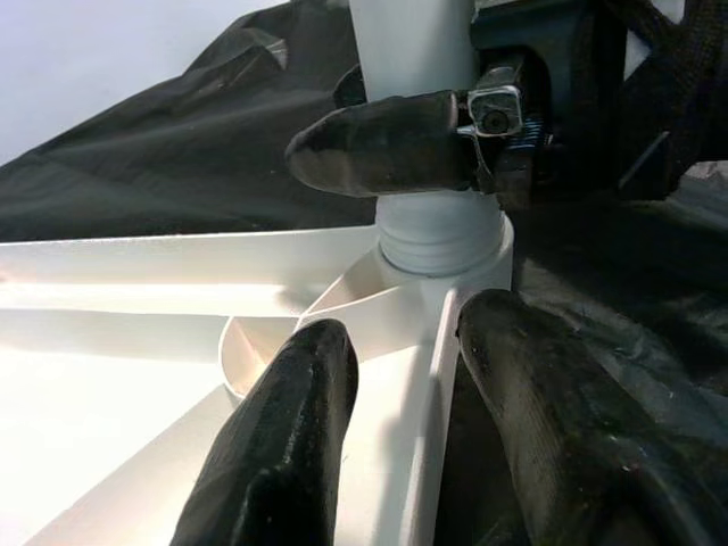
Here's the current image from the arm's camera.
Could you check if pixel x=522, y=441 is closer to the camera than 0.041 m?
no
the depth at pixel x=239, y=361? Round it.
about 0.17 m
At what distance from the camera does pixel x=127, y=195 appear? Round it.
about 0.33 m
